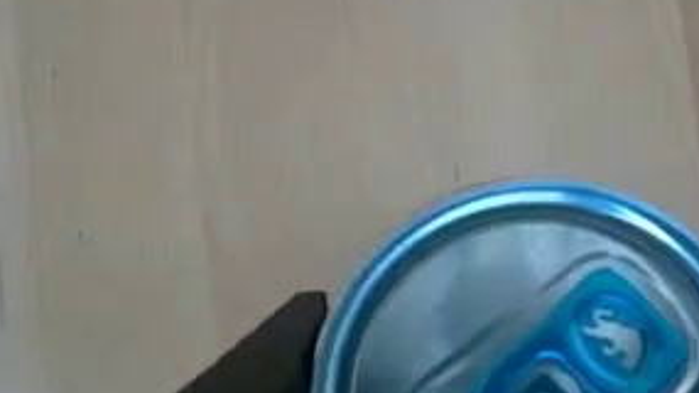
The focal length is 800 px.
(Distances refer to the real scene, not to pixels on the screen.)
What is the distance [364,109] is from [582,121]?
60 mm

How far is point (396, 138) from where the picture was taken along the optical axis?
0.717 feet

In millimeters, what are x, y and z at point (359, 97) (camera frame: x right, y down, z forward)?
(3, -27, 221)

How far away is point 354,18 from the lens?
8.76 inches

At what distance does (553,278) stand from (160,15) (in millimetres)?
170

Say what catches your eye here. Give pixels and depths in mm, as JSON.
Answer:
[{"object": "blue-topped can", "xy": [543, 381], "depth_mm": 83}]

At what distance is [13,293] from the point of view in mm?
227

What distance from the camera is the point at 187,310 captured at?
0.727 feet

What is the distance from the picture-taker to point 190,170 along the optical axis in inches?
8.83

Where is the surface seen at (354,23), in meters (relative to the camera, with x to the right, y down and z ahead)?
(0.002, -0.047, 0.222)

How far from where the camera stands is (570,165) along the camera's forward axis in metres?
0.21

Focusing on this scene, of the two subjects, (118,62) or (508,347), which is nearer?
(508,347)

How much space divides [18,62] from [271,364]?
0.18 m

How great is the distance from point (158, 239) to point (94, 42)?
2.24 inches

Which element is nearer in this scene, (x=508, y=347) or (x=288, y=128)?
(x=508, y=347)

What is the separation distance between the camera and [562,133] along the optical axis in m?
0.21

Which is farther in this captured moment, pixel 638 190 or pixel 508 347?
pixel 638 190

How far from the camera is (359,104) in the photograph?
220mm
